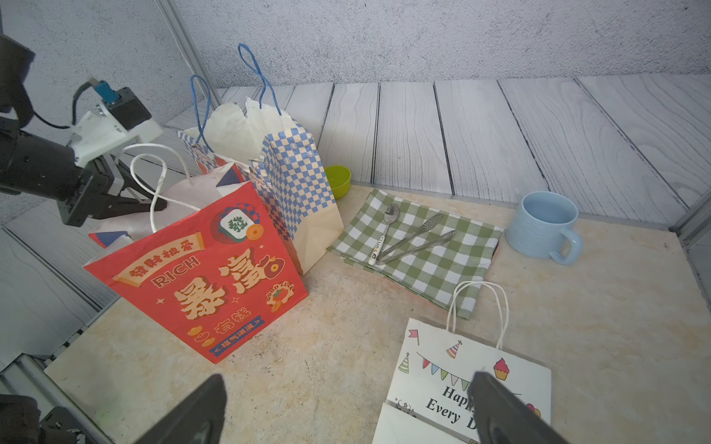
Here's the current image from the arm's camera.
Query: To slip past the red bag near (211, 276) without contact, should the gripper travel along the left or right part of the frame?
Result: right
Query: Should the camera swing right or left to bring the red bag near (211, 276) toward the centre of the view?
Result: left
